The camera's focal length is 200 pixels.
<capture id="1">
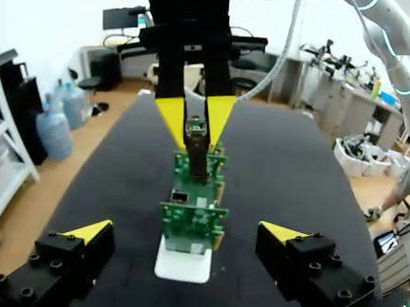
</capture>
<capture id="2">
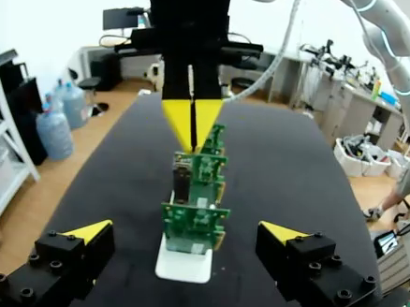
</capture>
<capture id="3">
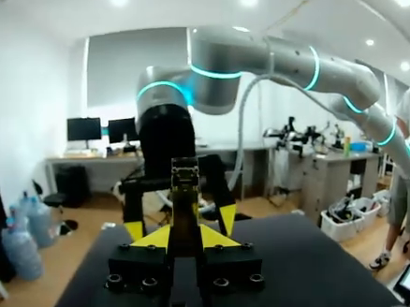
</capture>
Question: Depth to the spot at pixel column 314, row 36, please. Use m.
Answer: 2.49

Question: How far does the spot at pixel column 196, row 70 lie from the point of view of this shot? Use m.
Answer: 0.33

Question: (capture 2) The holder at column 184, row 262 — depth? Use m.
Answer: 0.27

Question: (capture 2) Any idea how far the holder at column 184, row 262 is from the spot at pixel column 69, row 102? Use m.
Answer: 1.93

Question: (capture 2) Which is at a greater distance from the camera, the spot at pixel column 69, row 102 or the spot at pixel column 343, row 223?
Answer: spot at pixel column 69, row 102

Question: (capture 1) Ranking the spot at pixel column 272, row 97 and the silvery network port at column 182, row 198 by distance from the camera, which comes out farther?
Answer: spot at pixel column 272, row 97

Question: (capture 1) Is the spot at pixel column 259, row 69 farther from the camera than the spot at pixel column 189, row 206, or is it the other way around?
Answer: spot at pixel column 259, row 69

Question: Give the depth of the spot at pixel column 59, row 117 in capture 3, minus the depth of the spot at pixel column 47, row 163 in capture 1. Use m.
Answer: 1.00

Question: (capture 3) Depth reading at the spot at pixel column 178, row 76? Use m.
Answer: 0.36

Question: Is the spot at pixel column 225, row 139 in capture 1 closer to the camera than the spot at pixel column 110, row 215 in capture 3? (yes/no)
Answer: Yes

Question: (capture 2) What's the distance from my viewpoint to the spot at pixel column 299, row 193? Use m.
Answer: 0.41

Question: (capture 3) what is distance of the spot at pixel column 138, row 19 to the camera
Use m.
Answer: 2.20

